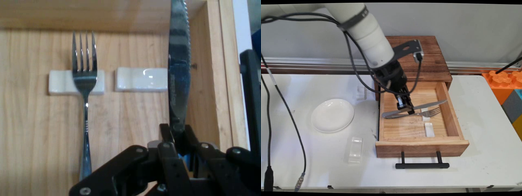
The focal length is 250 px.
From the viewpoint of this photo, the knife near <179, 69> is 171 mm away.
The straight-line distance between the knife near <179, 69> and the fork near <84, 78> is 190 mm.
In camera coordinates, the surface at <13, 50> has a depth of 353 mm.
In camera coordinates, the surface at <182, 40> has a depth of 169 mm.
